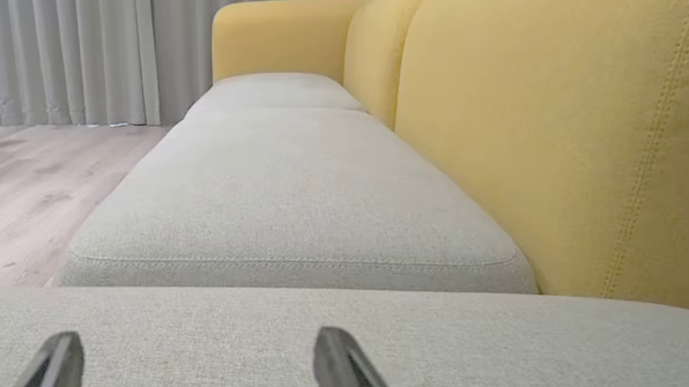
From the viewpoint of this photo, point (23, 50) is 3.5 metres away.
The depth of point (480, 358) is 0.4 metres.
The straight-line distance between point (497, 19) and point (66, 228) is 1.3 metres.
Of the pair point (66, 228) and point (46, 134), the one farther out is point (46, 134).
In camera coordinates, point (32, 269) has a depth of 1.4 metres.
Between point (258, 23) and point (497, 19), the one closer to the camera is point (497, 19).
